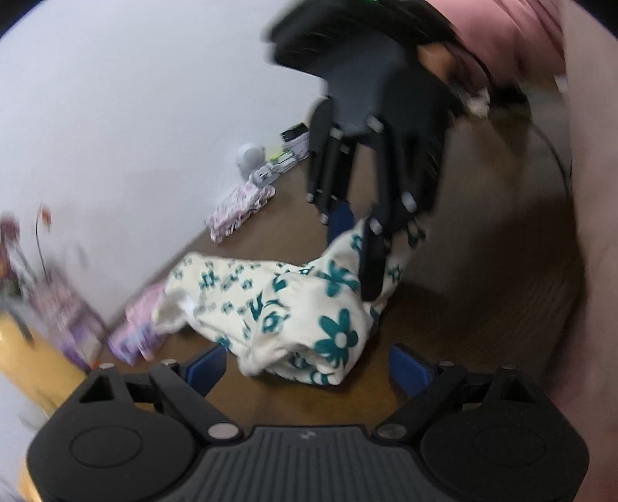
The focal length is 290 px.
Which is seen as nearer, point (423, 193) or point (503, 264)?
point (423, 193)

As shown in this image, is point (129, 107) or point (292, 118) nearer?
point (129, 107)

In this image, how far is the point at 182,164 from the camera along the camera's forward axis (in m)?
0.699

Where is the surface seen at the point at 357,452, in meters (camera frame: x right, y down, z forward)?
(0.010, 0.036, 0.051)

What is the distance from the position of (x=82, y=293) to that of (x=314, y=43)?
2.831ft

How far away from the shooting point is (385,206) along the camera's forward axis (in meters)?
0.149

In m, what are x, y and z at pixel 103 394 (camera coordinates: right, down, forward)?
(-0.067, 0.038, 0.070)

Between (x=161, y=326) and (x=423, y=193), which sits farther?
(x=161, y=326)

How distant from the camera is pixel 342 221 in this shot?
20.0cm

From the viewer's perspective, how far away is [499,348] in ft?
0.484

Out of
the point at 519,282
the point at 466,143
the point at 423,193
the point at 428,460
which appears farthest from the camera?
the point at 466,143

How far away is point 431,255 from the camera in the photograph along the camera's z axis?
0.797 ft

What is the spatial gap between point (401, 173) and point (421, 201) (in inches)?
0.73

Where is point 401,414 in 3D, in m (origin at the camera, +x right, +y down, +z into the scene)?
(0.025, 0.036, 0.067)

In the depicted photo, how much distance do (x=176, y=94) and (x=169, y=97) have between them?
0.022 meters

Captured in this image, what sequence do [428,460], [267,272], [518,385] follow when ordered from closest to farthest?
[428,460]
[518,385]
[267,272]

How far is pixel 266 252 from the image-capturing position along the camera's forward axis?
41.8cm

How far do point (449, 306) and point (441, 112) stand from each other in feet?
0.446

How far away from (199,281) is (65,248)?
58.2 centimetres

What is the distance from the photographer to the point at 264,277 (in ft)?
0.994

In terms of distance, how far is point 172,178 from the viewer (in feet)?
2.285

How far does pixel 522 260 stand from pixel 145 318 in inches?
20.57

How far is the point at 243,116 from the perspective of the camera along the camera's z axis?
2.414 ft
